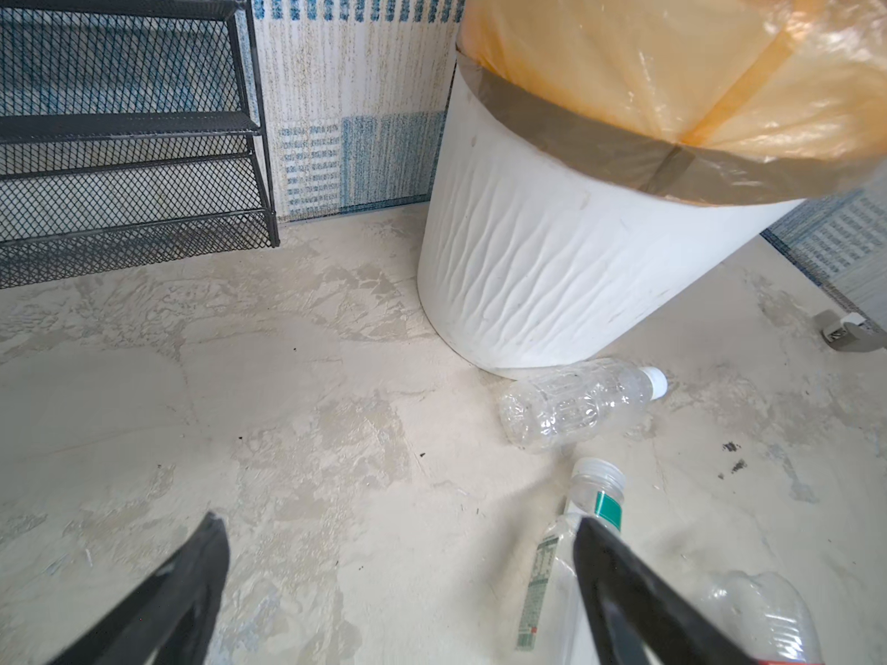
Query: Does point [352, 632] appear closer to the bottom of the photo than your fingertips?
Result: yes
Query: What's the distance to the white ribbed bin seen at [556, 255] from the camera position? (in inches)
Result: around 9.5 inches
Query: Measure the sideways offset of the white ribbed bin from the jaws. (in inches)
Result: 4.1 inches right
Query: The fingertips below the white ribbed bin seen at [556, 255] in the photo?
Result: yes
